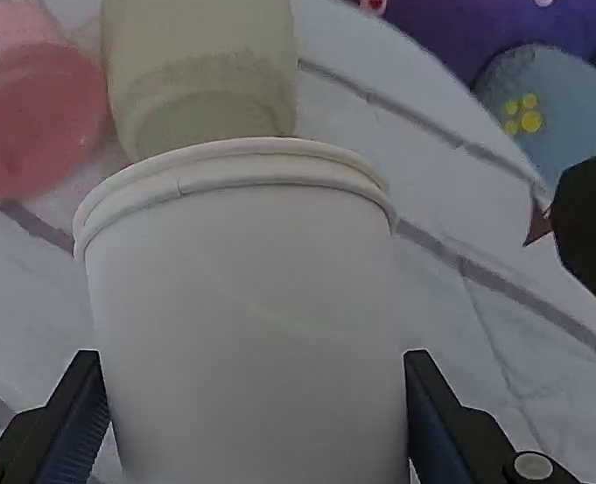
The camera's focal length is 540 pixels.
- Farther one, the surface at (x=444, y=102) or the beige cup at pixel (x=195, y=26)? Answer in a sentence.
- The surface at (x=444, y=102) is more distant.
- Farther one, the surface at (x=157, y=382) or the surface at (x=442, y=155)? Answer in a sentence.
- The surface at (x=442, y=155) is more distant.
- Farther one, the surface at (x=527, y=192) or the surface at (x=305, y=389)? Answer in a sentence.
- The surface at (x=527, y=192) is more distant.
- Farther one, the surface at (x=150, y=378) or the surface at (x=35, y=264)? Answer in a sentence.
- The surface at (x=35, y=264) is more distant.
